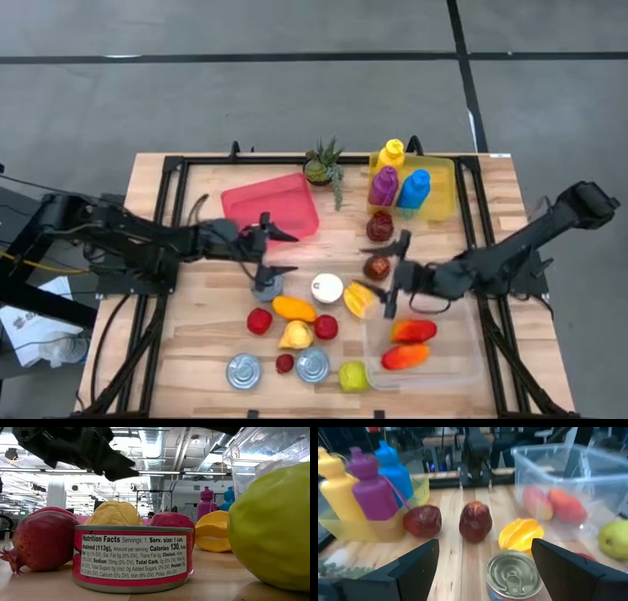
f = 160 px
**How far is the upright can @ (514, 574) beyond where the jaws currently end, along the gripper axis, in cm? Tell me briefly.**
It's 9.2 centimetres.

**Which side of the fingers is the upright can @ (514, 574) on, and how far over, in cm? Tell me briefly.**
My estimate is 4.9 centimetres right.

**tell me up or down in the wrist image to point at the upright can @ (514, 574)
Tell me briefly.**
In the picture, down.

